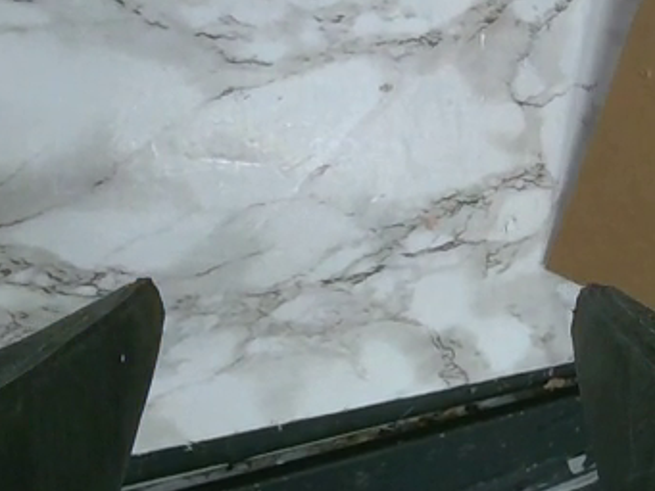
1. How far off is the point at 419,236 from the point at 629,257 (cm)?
10.5cm
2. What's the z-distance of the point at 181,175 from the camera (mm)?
273mm from the camera.
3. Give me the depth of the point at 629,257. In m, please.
Around 0.351m.
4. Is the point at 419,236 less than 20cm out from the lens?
no
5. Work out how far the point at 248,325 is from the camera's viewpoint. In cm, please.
The camera is 31.0cm from the point at 248,325.
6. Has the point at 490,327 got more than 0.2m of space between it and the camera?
yes
